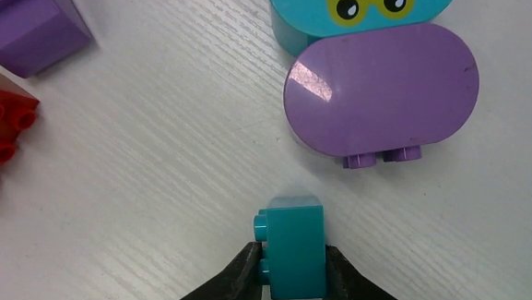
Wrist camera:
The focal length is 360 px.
Prompt: Turn the picture a quarter turn counterclockwise: would the red lego at (19, 105) be above or below the blue lego at (289, 226)?
Response: below

Prompt: Suppose the blue lego at (289, 226) and the red lego at (19, 105) switched positions. On which side of the red lego at (19, 105) would the blue lego at (289, 226) then be, left or right?
Response: left

